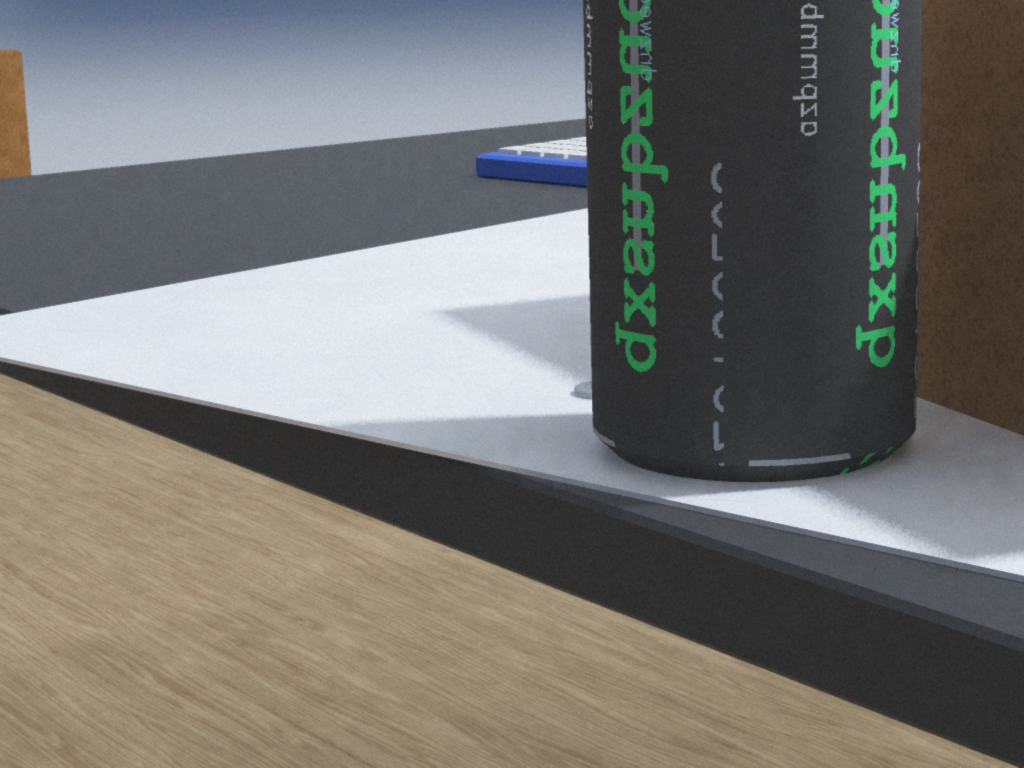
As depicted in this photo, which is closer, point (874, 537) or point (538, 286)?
point (874, 537)

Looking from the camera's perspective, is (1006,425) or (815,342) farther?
(1006,425)

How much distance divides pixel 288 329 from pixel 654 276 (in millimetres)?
261

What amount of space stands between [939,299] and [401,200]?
1.803ft

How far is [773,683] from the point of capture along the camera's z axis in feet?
7.397

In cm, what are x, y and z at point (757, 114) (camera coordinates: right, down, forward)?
(6.1, -6.7, 51.0)

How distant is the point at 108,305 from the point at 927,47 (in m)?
0.366

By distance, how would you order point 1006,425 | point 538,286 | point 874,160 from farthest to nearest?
point 538,286, point 1006,425, point 874,160

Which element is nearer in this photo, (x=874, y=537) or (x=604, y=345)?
(x=874, y=537)

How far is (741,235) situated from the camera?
0.518m

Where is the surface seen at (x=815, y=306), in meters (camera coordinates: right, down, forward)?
(0.077, -0.020, 0.522)

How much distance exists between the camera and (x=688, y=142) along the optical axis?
0.517m

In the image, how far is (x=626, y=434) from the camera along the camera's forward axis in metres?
0.548

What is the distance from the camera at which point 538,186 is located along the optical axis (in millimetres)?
1161

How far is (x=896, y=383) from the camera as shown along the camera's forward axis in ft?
1.779

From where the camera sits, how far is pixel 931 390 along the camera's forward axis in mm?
618

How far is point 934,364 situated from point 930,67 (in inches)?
3.46

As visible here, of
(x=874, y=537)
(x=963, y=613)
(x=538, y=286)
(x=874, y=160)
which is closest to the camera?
(x=963, y=613)

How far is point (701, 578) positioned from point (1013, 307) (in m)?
0.139

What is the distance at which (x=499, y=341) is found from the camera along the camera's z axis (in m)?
0.728

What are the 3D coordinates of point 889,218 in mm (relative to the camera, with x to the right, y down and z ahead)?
(97, -43, 529)

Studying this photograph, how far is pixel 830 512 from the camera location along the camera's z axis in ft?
1.669

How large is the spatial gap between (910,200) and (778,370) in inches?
2.32
